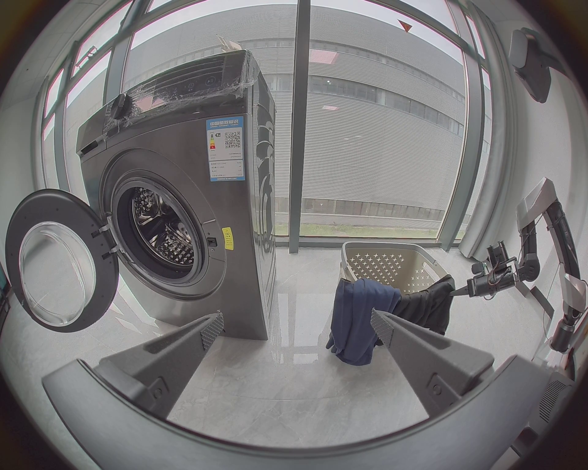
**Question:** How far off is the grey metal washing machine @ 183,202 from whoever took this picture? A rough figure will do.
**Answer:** Looks like 0.29 m.

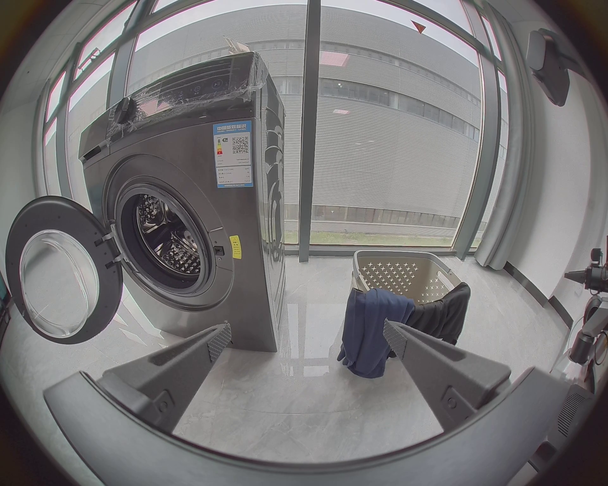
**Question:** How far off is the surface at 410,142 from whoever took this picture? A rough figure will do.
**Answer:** Looks like 0.88 m.

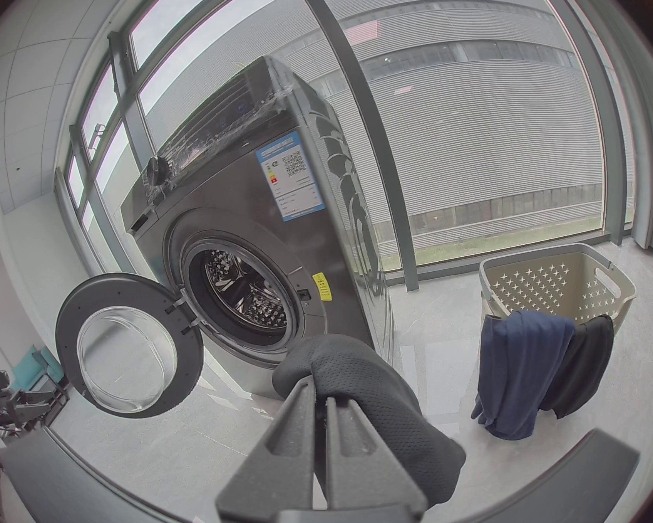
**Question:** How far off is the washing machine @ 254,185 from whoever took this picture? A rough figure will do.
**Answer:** Looks like 0.28 m.

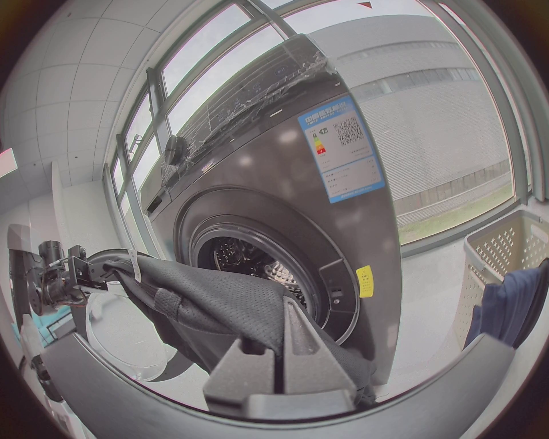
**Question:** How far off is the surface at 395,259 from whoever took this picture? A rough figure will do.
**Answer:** Looks like 0.15 m.

